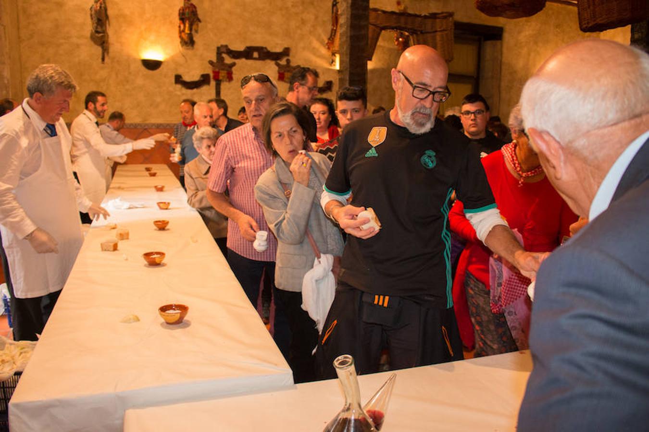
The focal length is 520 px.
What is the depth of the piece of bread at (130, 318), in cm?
178.3
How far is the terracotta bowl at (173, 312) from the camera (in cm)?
174.6
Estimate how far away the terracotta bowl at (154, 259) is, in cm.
247.5
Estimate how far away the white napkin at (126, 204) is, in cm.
422.7
